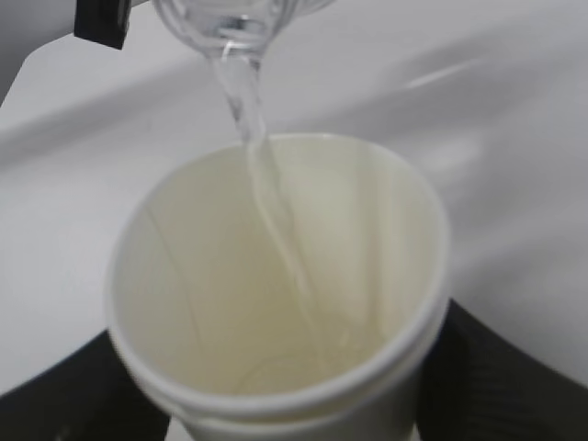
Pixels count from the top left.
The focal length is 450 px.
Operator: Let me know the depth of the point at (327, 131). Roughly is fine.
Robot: 30 cm
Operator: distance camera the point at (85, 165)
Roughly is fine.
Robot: 37 cm
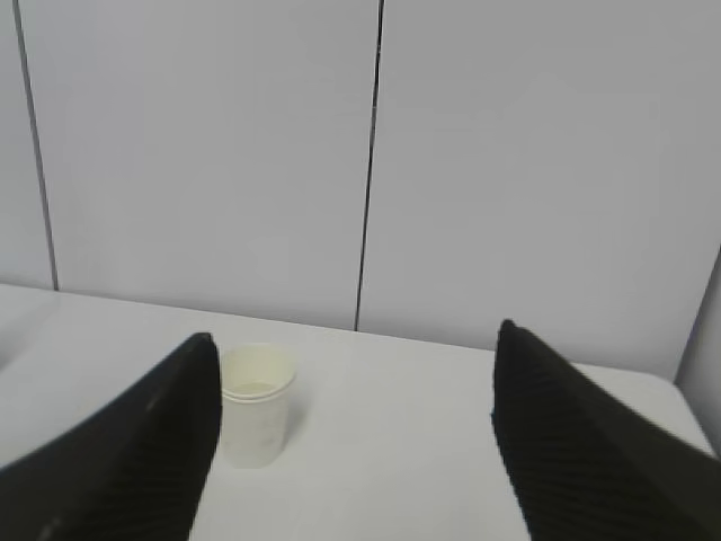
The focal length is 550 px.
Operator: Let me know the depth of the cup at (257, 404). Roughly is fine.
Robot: 45 cm
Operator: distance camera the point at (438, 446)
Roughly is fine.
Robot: 53 cm
